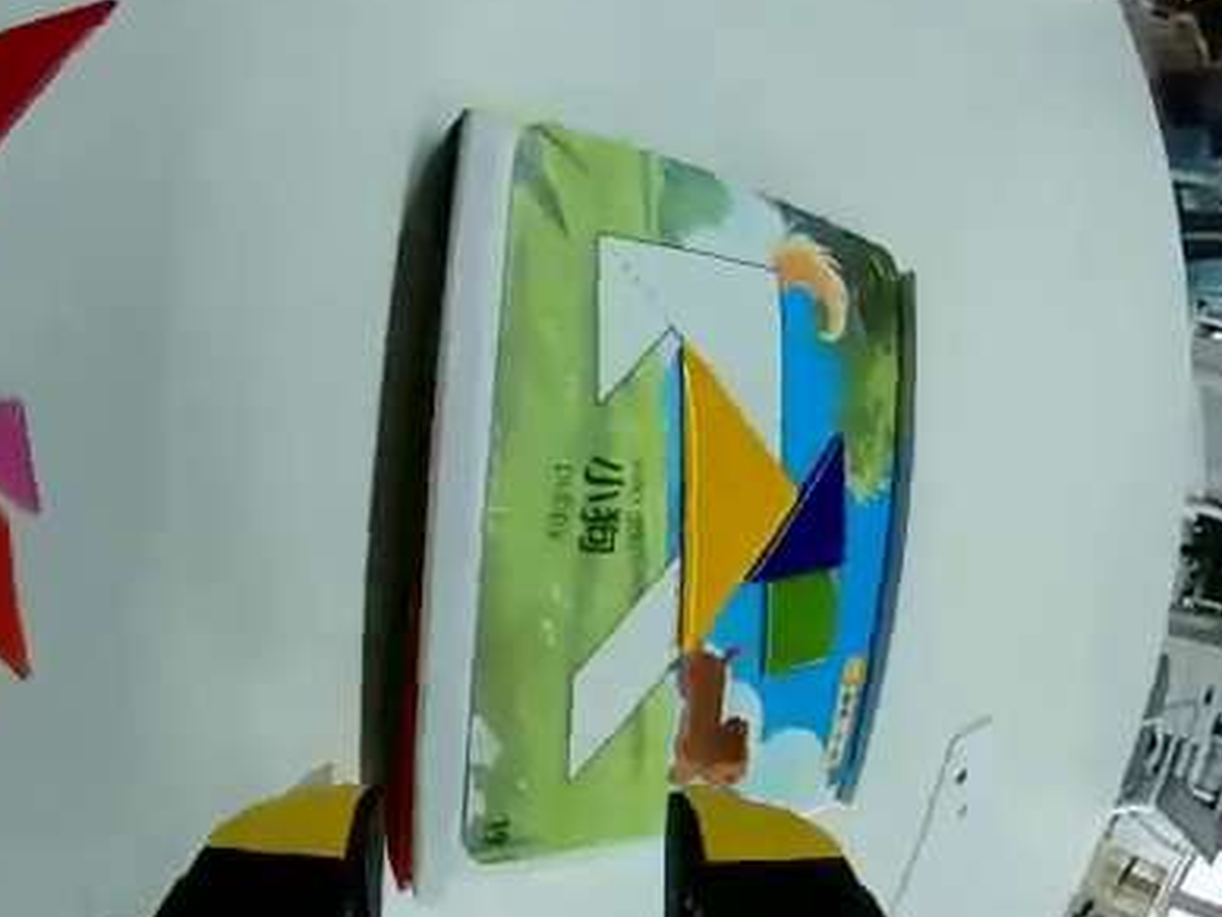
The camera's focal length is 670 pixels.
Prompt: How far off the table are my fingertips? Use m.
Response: 0.062 m.

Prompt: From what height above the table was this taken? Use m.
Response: 0.171 m.

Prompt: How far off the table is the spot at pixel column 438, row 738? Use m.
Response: 0.027 m.

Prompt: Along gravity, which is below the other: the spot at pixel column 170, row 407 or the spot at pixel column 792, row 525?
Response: The spot at pixel column 170, row 407.

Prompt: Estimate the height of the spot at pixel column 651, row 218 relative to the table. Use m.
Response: 0.020 m.

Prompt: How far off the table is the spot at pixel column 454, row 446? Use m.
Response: 0.024 m.

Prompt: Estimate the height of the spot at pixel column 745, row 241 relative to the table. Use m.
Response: 0.020 m.

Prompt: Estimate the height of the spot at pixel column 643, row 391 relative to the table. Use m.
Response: 0.022 m.

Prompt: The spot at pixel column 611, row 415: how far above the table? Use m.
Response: 0.023 m.

